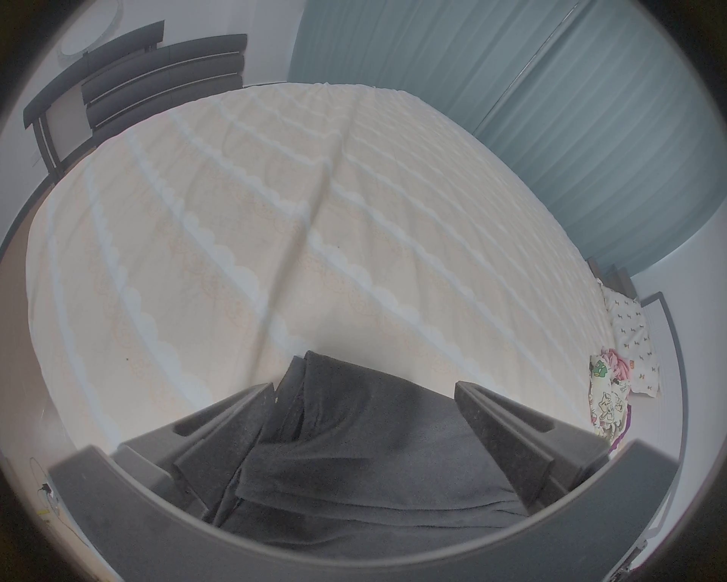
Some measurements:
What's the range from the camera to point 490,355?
~19.0 cm

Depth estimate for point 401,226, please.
~21.8 cm

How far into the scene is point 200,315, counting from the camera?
~11.3 cm

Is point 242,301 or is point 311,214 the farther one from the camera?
point 311,214

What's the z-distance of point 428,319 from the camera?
~17.9 cm

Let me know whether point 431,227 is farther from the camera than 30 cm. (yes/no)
no

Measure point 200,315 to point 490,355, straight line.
~27.0 cm

